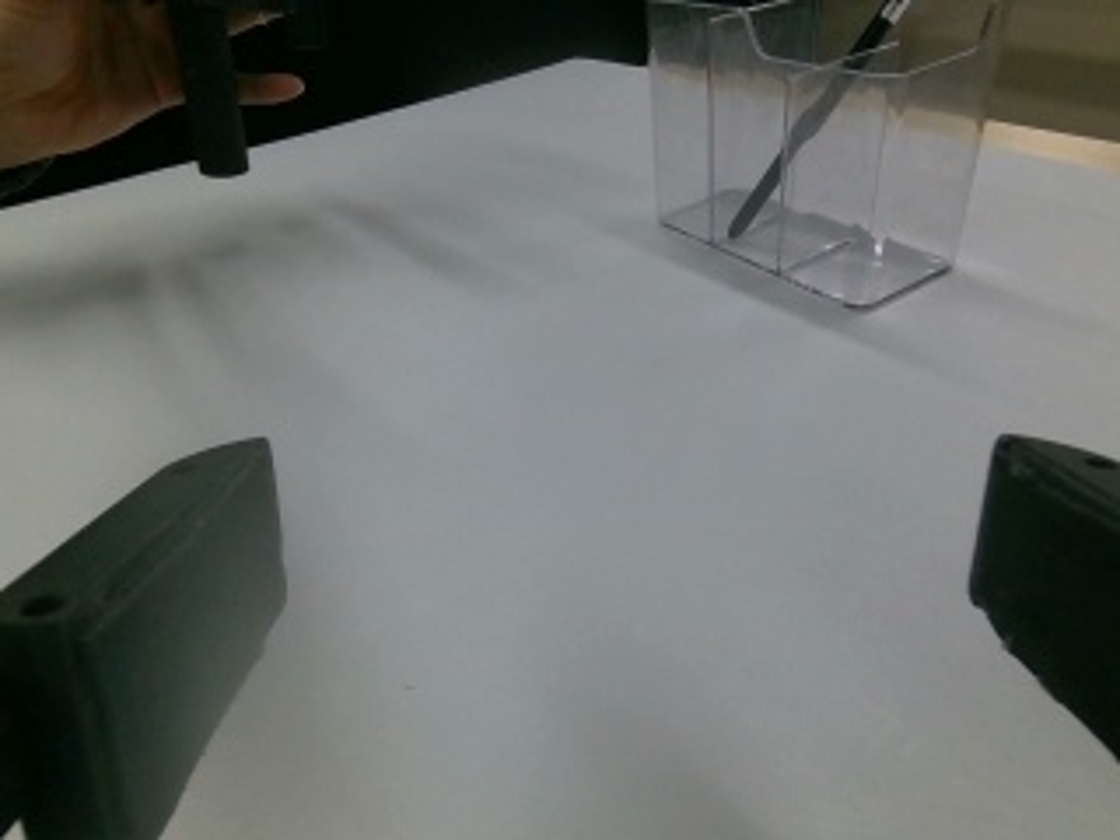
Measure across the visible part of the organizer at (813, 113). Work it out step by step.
Physical size ≈ 12.9 cm
Edge pixels: (656, 154), (974, 154)
Size in pixels = 974 − 656 = 318 px
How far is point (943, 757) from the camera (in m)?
0.150
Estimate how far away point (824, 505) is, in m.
0.209
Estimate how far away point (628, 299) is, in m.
0.315
